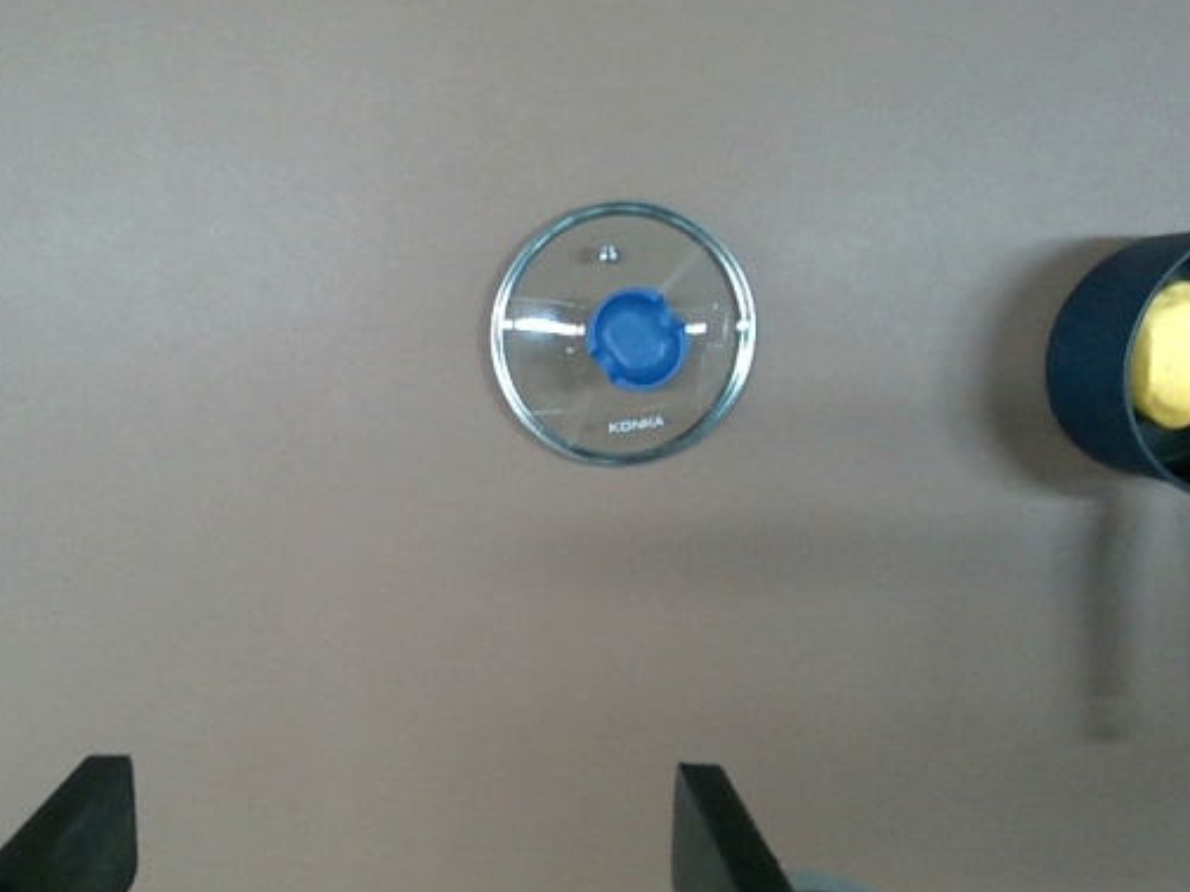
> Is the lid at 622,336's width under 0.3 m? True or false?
true
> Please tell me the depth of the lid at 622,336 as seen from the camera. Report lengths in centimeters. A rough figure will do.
Around 56 cm.
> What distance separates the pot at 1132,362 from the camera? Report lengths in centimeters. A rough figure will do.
It's 58 cm away.
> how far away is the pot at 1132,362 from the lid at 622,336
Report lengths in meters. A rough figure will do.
That's roughly 0.33 m.
